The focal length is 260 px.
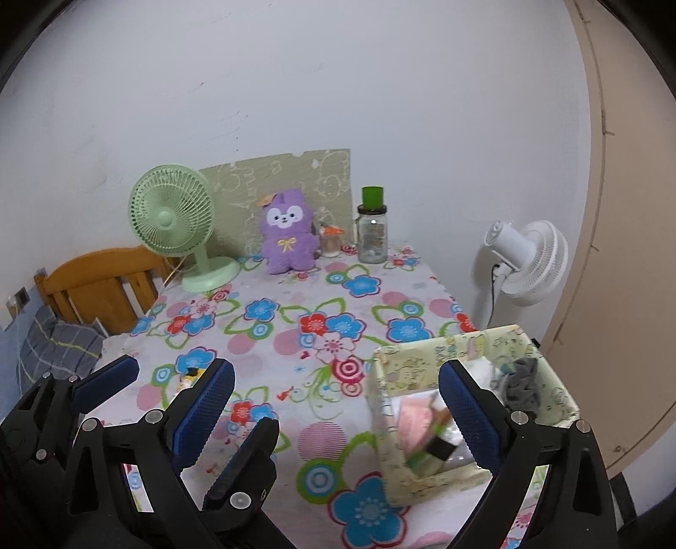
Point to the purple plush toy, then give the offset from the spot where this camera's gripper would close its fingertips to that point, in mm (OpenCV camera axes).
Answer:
(290,237), offset (-113, -164, 489)

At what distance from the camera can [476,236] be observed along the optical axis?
797 millimetres

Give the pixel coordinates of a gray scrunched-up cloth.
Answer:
(522,387)

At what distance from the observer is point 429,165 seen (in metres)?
0.669

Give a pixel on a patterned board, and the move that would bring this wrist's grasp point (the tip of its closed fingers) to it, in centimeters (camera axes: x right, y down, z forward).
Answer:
(330,169), offset (-1.7, -36.5, 53.1)

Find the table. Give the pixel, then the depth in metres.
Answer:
(296, 338), 0.437 metres

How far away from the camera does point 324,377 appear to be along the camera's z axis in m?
0.361

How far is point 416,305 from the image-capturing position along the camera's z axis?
19.48 inches

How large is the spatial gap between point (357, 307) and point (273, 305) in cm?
17.1

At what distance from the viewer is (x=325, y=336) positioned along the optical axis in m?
0.438

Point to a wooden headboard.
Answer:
(102, 287)

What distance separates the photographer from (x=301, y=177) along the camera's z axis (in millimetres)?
663

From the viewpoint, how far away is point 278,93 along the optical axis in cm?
53.0

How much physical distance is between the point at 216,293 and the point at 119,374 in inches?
19.79

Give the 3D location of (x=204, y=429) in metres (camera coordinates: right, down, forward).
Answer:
(-0.049, 0.052, 0.077)

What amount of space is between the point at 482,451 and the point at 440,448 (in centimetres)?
15.5

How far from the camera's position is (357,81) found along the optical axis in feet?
1.739

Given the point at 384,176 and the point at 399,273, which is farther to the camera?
the point at 384,176

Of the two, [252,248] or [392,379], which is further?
[252,248]

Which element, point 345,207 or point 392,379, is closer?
point 392,379

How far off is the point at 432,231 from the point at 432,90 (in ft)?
1.478

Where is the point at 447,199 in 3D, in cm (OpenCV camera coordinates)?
(34.8, -28.1, 72.6)

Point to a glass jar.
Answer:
[372, 237]
